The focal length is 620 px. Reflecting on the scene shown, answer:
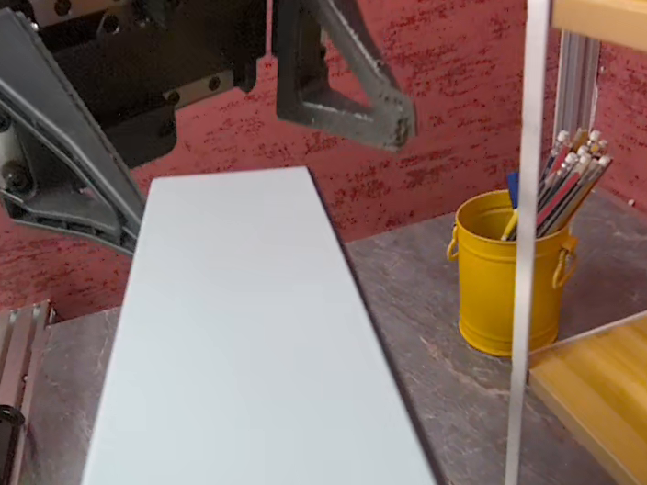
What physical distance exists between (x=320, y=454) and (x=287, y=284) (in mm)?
37

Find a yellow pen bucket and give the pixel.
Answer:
(501, 269)

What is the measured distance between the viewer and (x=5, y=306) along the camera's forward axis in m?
0.77

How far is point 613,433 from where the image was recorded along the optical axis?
0.959ft

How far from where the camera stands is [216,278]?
0.336 feet

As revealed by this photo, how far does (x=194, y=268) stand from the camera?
0.11m

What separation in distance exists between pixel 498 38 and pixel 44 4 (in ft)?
2.31

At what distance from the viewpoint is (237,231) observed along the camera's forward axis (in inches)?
4.71

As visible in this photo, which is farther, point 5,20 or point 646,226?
point 646,226

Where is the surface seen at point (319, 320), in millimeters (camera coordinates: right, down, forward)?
(-1, 11, 91)

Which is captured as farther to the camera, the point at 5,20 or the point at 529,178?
the point at 529,178

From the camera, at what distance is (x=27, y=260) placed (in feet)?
2.47

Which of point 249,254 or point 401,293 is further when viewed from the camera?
point 401,293

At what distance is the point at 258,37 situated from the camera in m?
0.26

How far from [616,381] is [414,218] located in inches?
22.75

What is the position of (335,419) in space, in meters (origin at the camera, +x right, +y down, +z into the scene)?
(0.001, 0.020, 0.072)

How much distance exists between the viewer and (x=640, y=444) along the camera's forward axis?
0.935ft

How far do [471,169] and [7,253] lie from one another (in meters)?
0.61
